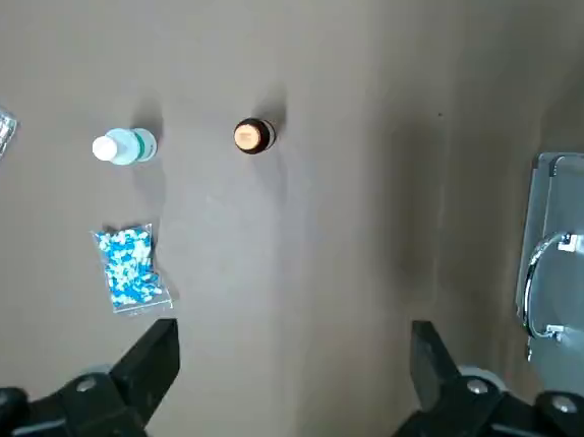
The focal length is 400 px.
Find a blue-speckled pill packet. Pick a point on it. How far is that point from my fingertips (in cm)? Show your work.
Where the fingertips would meet: at (297, 326), depth ≈ 15.6 cm
Blue-speckled pill packet: at (138, 292), depth ≈ 59.1 cm
Ahead = object depth − fingertip depth = 59.1 − 15.6 = 43.5 cm
Right of the fingertips ≈ -26.2 cm
Down from the fingertips ≈ 9.0 cm
Distance = √(ahead² + right² + down²) = √(43.5² + (-26.2)² + 9.0²) = 51.6 cm
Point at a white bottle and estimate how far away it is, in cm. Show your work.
Location: (120, 146)
Edge pixels: (124, 129), (124, 165)
Span in the image = 165 − 129 = 36 px
True span ≈ 4.5 cm
Distance from the camera = focal length × true span / span in the image = 400 × 4.5 / 36 = 50.0 cm
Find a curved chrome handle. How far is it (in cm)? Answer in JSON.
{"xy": [566, 241], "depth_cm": 38.3}
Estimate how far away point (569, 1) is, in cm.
51.8
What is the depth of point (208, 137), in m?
0.557
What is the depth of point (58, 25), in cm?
53.3
